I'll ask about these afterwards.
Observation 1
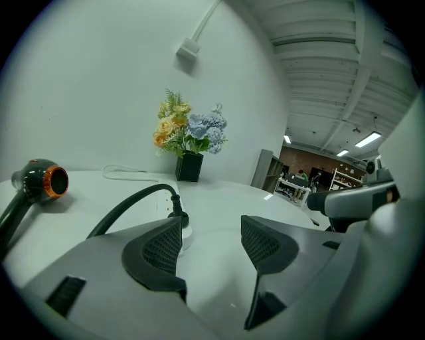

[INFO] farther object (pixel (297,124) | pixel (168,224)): Pixel (297,124)
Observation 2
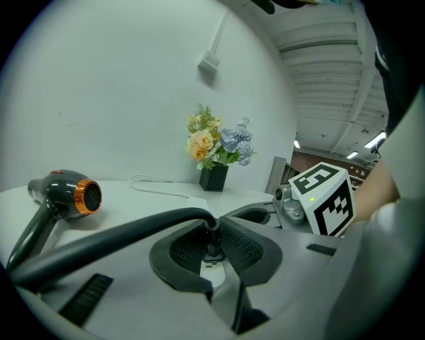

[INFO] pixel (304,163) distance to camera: 403.5 centimetres
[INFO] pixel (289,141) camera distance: 137.5 centimetres
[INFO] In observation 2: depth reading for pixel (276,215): 12.5 centimetres
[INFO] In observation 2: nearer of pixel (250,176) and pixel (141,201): Pixel (141,201)
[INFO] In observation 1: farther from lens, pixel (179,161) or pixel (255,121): Pixel (255,121)
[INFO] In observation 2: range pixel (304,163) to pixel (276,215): 600.0 centimetres
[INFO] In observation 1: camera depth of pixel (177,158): 44.0 centimetres
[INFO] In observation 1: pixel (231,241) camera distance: 17.7 centimetres
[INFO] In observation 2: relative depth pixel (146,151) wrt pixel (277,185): -67.6 centimetres
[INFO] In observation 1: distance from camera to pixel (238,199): 37.0 centimetres
